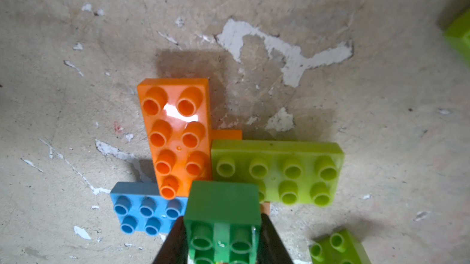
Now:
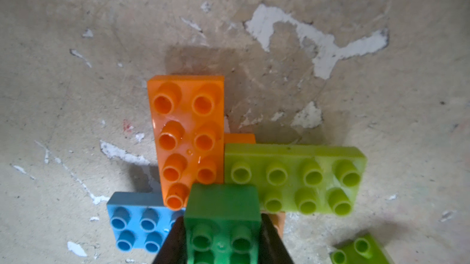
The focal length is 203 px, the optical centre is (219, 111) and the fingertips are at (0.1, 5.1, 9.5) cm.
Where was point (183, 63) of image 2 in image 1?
[163, 72]
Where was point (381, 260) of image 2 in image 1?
[352, 255]
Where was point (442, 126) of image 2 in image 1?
[412, 132]
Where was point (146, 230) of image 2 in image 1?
[145, 216]
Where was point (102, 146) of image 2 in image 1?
[97, 144]
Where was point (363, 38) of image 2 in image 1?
[328, 49]
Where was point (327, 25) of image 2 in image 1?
[293, 37]
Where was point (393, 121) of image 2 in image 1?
[362, 126]
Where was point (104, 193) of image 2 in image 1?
[102, 185]
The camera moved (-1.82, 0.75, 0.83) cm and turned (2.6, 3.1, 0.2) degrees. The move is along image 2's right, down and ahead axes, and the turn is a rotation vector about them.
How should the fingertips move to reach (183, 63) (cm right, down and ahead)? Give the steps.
Match in image 1: (163, 72)
Lens distortion: small
Without the rotation = (163, 72) rotated by (-2.6, -3.1, -0.2) degrees = (151, 81)
Shift in x = 151 − 183 = -32 px
Pixels from centre = 151 − 219 = -68 px
Depth = (focal length × move right − pixels from centre × move ahead) ÷ shift = (203 × (-1.82) − (-68) × 0.83) ÷ (-32) = (-369.46 − (-56.44)) ÷ (-32) = -313.02 ÷ (-32) = 9.8 cm
Right of the camera ≈ -1.7 cm
Down from the camera ≈ -2.1 cm
Offset = (right, down, depth) − fingertips = (-1.7, -2.1, 9.8) − (0.1, 5.1, 9.5) = (-1.8, -7.2, 0.3) cm
Between the fingers? no
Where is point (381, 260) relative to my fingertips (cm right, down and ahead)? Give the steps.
Match in image 1: (352, 255)
Lens distortion: small
Without the rotation = (352, 255) rotated by (-2.6, -3.1, -0.2) degrees = (341, 264)
Shift in x = 341 − 381 = -40 px
Pixels from centre = 341 − 219 = 122 px
Depth = (focal length × move right − pixels from centre × move ahead) ÷ shift = (203 × (-1.82) − 122 × 0.83) ÷ (-40) = (-369.46 − 101.26) ÷ (-40) = -470.72 ÷ (-40) = 11.8 cm
Right of the camera ≈ 9.5 cm
Down from the camera ≈ 8.2 cm
Offset = (right, down, depth) − fingertips = (9.5, 8.2, 11.8) − (0.1, 5.1, 9.5) = (9.4, 3.1, 2.3) cm
Between the fingers? no
